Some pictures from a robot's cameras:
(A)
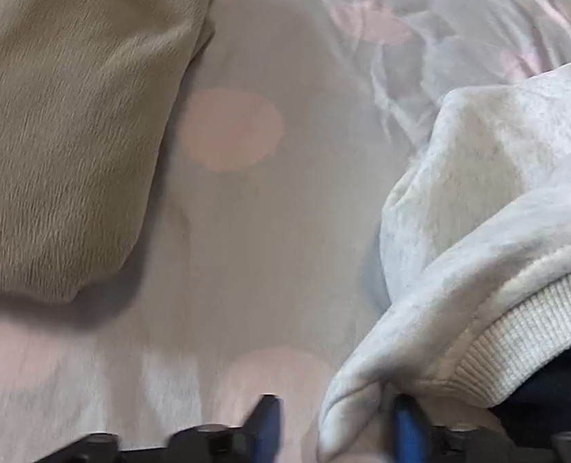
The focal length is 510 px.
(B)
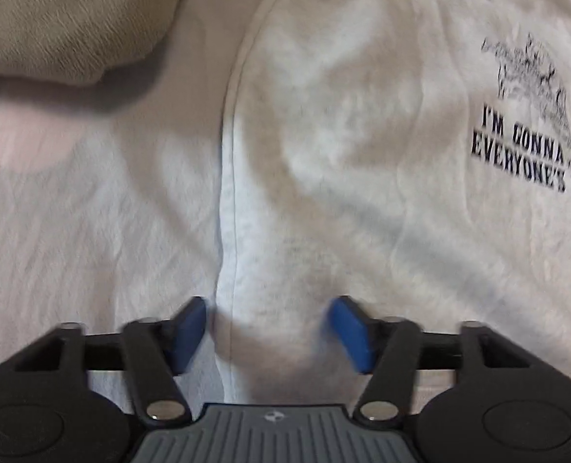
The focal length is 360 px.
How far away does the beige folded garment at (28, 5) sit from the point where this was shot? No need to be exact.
I'd say 10 cm.

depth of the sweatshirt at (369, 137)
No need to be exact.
I'd estimate 18 cm.

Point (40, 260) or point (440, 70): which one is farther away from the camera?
The farther one is point (440, 70).

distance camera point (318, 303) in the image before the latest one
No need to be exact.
Around 25 cm.

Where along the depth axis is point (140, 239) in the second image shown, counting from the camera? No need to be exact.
Approximately 15 cm.

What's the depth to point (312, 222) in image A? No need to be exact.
Estimated at 28 cm.

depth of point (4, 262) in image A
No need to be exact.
It's 20 cm away.

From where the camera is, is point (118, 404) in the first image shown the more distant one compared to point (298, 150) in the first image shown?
no

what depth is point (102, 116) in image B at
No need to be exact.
I'd say 16 cm.

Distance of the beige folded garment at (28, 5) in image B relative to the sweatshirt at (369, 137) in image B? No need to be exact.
Roughly 18 cm in a straight line.

